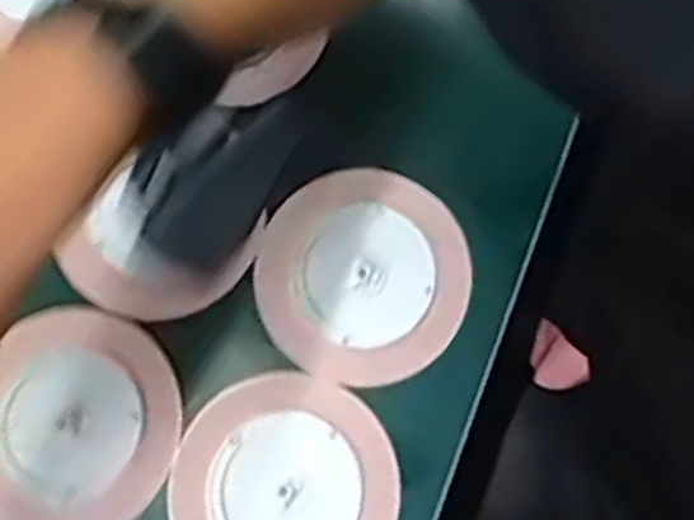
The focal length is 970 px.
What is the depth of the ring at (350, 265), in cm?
46.8
